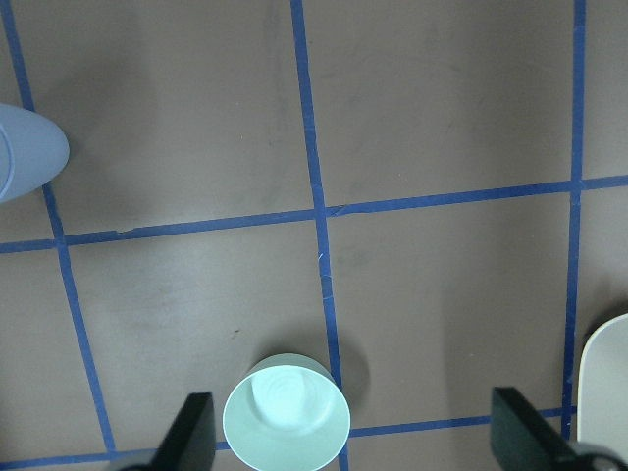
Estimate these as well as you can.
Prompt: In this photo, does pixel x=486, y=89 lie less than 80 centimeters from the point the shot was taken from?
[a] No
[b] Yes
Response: [b] Yes

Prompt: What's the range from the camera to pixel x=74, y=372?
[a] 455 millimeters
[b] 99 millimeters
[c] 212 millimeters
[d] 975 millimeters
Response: [a] 455 millimeters

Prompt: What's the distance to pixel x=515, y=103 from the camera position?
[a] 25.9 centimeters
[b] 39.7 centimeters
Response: [b] 39.7 centimeters

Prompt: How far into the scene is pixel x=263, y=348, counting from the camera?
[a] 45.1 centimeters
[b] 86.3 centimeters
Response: [a] 45.1 centimeters

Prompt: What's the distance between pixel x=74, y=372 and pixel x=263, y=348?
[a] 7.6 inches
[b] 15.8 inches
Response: [a] 7.6 inches

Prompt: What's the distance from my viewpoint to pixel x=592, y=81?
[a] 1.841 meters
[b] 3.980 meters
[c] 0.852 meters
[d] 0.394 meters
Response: [d] 0.394 meters

